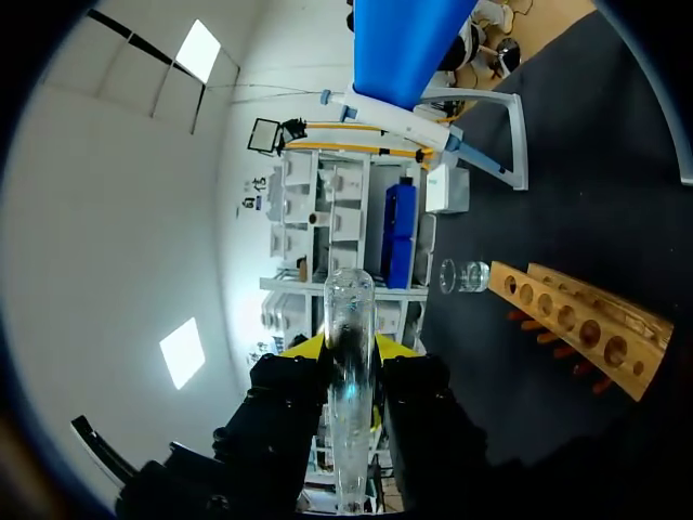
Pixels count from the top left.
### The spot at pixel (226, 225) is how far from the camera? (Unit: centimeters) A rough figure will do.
237 cm.

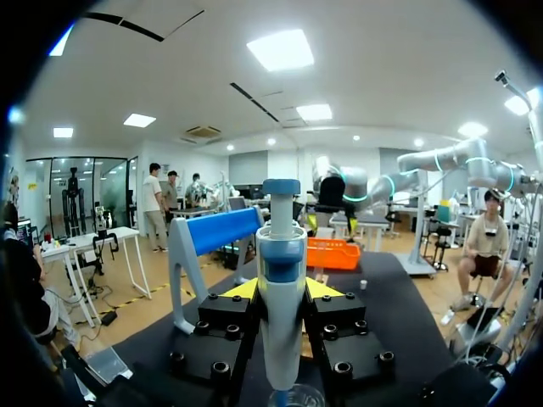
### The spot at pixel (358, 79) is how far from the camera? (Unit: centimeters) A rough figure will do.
177 cm.

